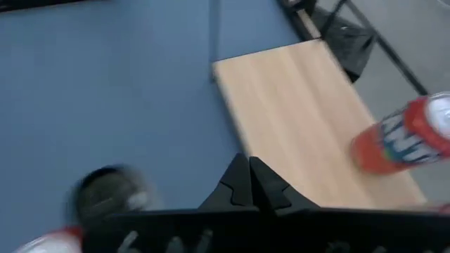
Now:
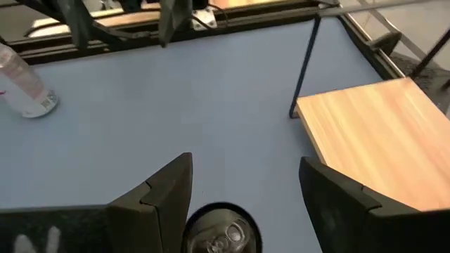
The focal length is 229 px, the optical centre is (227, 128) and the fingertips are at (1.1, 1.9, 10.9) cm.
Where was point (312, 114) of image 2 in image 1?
[229, 81]
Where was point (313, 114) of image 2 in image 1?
[230, 81]
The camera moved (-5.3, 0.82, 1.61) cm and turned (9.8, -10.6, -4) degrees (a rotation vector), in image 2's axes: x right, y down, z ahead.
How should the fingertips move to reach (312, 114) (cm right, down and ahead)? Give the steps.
Same point in image 1: (229, 81)
Lens distortion: small
Without the rotation = (229, 81) rotated by (-9.8, 10.6, 4) degrees = (273, 122)
Disparity in x = 273 - 312 = -39 px
Pixels from centre = 273 - 227 = 46 px
Depth = (focal length * move right - pixels from centre * move ahead) / disparity = (229 * (-5.3) - 46 * 1.61) / (-39) = (-1213.7 - 74.06) / (-39) = -1287.76 / (-39) = 33.0 cm
Right of the camera = (x - centre x) * depth / focal length = (312 - 227) * 33.0 / 229 = 12.2 cm
Down from the camera = (y - centre y) * depth / focal length = (114 - 128) * 33.0 / 229 = -2.0 cm
Offset = (right, down, depth) - fingertips = (12.2, -2.0, 33.0) - (1.1, 1.9, 10.9) = (11.1, -3.9, 22.1) cm
Is that point where the fingertips would close? no
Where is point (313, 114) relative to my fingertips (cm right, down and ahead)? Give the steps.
Same point in image 1: (230, 81)
Lens distortion: small
Without the rotation = (230, 81) rotated by (-9.8, 10.6, 4) degrees = (274, 122)
Disparity in x = 274 - 313 = -39 px
Pixels from centre = 274 - 227 = 47 px
Depth = (focal length * move right - pixels from centre * move ahead) / disparity = (229 * (-5.3) - 47 * 1.61) / (-39) = (-1213.7 - 75.67) / (-39) = -1289.37 / (-39) = 33.1 cm
Right of the camera = (x - centre x) * depth / focal length = (313 - 227) * 33.1 / 229 = 12.4 cm
Down from the camera = (y - centre y) * depth / focal length = (114 - 128) * 33.1 / 229 = -2.0 cm
Offset = (right, down, depth) - fingertips = (12.4, -2.0, 33.1) - (1.1, 1.9, 10.9) = (11.3, -3.9, 22.2) cm
Is that point where the fingertips would close? no
